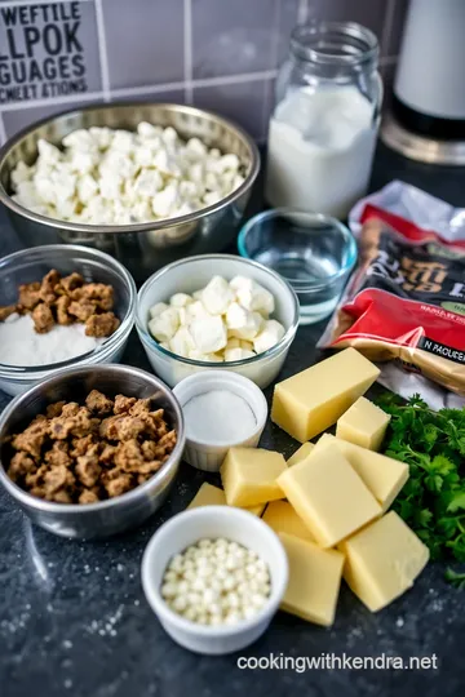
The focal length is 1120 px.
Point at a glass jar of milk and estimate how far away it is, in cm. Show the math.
Pixel: (326, 118)
Edge pixels: (310, 211), (339, 22)
Apparent span = √((339 - 310)² + (211 - 22)²) = 191 px
Real span ≈ 15.3 cm
Distance from the camera = focal length × real span / apparent span = 1120 × 15.3 / 191 = 89.7 cm
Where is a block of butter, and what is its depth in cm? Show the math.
Pixel: (320, 394)
Edge pixels: (277, 424), (368, 360)
Apparent span = √((368 - 277)² + (424 - 360)²) = 111 px
Real span ≈ 7.6 cm
Distance from the camera = focal length × real span / apparent span = 1120 × 7.6 / 111 = 76.7 cm
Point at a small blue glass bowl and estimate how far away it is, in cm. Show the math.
Pixel: (302, 254)
Edge pixels: (255, 216), (342, 289)
Apparent span = √((342 - 255)² + (289 - 216)²) = 114 px
Real span ≈ 9.4 cm
Distance from the camera = focal length × real span / apparent span = 1120 × 9.4 / 114 = 92.4 cm
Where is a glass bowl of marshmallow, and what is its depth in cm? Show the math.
Pixel: (217, 319)
Edge pixels: (136, 316), (297, 320)
Apparent span = √((297 - 136)² + (320 - 316)²) = 161 px
Real span ≈ 11.5 cm
Distance from the camera = focal length × real span / apparent span = 1120 × 11.5 / 161 = 80.0 cm
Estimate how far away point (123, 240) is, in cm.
81.2
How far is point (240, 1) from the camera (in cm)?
91.6
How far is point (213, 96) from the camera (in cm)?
96.9
